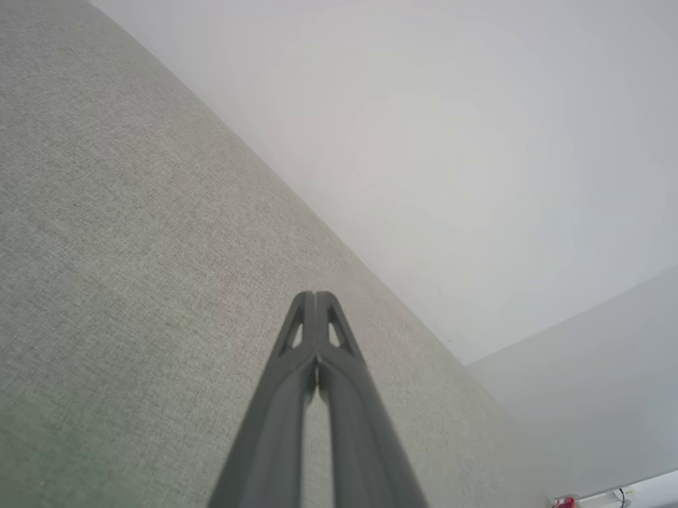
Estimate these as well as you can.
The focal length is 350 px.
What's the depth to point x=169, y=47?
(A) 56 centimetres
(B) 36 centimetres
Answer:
A
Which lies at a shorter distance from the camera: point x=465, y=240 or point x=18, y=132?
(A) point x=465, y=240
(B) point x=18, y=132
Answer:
B
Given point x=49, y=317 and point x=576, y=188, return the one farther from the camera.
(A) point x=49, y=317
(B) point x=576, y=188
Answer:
B
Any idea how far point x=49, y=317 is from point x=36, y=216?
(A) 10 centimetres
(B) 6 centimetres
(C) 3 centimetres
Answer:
B
